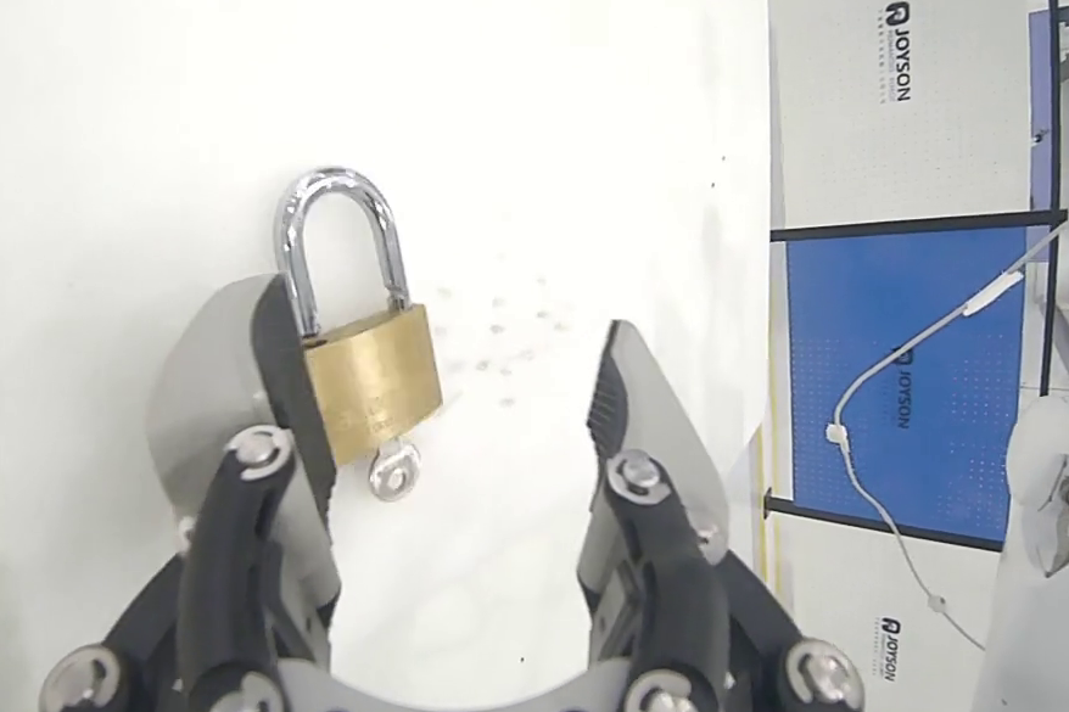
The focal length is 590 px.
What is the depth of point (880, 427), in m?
2.620
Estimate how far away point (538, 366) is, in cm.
24.4
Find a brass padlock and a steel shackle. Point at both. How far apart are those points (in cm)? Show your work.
Brass padlock: at (375, 371), depth ~ 14.8 cm
Steel shackle: at (315, 184), depth ~ 14.8 cm
Gap in the image plane ~ 5.0 cm
Depth gap = 14.8 - 14.8 = 0.0 cm
Distance = sqrt(gap in the image plane**2 + depth gap**2) = sqrt(5.0**2 + 0.0**2) = 5.0 cm
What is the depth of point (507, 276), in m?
0.221
